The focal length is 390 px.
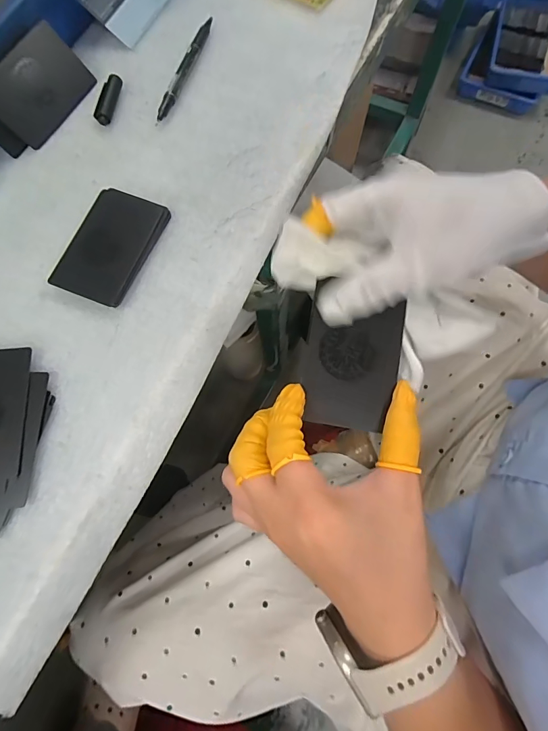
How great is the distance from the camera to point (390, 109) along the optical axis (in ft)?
3.322

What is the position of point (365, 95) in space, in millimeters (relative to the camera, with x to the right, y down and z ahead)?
(245, -729, 1003)

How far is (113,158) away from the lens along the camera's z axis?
0.995 ft

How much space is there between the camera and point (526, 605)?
0.199 m

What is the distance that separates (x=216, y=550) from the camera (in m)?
0.398

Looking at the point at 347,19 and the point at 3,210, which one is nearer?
the point at 3,210

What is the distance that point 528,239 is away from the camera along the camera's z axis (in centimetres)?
20.7

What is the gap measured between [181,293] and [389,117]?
1051 mm

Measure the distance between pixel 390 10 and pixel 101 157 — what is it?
0.297 metres

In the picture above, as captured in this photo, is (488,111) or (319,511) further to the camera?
(488,111)

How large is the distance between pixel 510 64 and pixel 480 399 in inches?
51.27

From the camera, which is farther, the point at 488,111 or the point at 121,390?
the point at 488,111

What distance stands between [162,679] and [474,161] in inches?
56.59

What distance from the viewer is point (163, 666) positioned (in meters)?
0.357

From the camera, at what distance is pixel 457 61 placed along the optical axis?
1291 mm

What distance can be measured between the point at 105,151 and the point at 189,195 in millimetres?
86

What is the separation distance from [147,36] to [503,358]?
17.82 inches

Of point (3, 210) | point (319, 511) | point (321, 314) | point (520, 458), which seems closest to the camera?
point (319, 511)

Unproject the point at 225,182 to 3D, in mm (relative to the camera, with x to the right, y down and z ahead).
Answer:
(-39, -146, 300)

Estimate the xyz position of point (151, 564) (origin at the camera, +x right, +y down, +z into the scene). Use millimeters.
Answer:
(-125, 200, 407)

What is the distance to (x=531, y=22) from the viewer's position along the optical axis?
117.9 cm

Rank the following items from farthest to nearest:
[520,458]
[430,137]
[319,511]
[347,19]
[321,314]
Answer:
[430,137], [347,19], [520,458], [321,314], [319,511]

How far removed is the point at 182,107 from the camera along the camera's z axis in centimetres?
31.1
